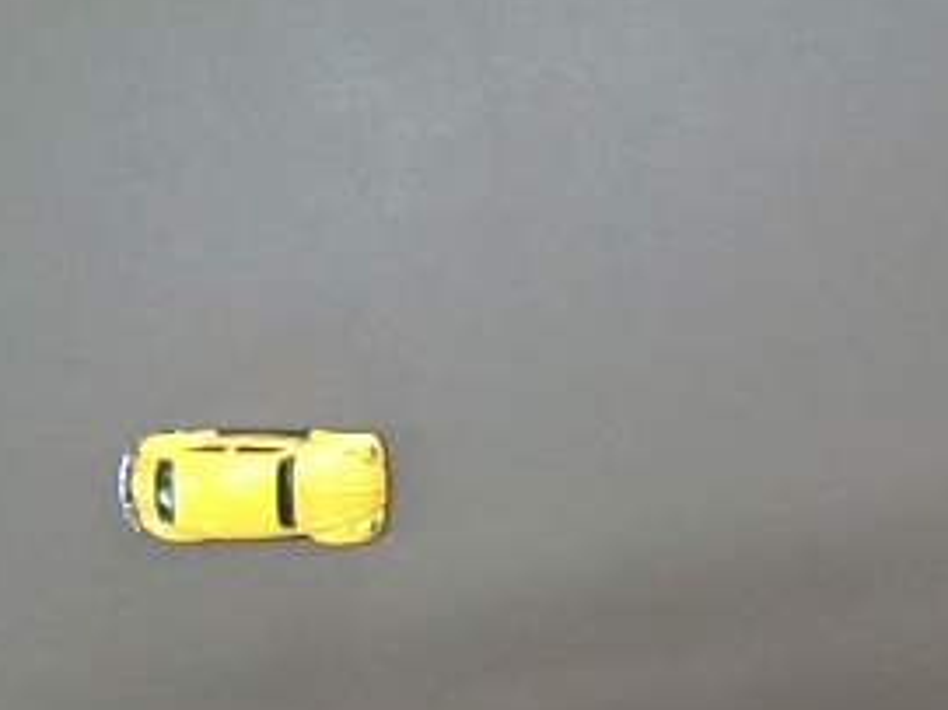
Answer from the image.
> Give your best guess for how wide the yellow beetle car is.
4.4 centimetres
